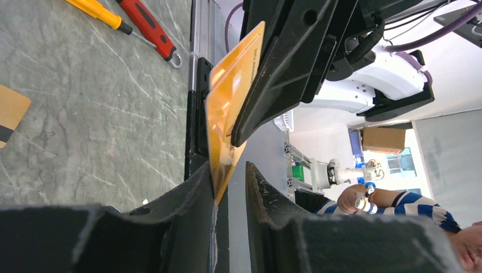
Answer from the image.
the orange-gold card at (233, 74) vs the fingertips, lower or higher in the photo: higher
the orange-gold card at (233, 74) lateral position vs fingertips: 3 millimeters to the right
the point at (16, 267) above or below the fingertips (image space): below
